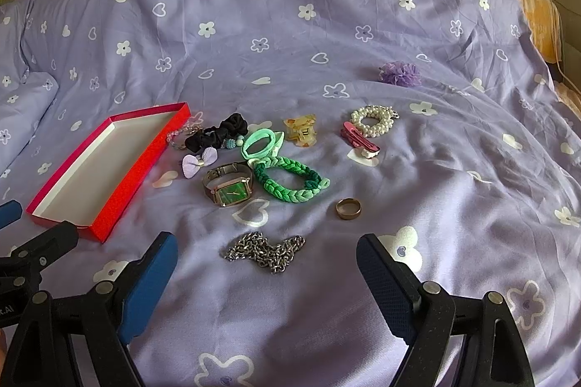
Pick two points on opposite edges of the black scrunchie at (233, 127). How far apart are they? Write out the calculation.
Physical span ≈ 8.3 cm
Edge pixels: (188, 149), (246, 121)
Apparent span = √((246 - 188)² + (149 - 121)²) = 64 px
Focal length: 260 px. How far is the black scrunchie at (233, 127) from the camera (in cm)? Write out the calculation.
Depth = focal length · physical span / apparent span = 260 · 8.3 / 64 = 33.7 cm
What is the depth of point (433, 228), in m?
0.161
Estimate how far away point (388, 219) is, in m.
0.188
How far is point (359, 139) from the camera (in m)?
0.286
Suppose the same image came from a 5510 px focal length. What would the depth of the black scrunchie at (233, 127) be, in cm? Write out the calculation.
Depth = focal length · physical span / apparent span = 5510 · 8.3 / 64 = 714.6 cm
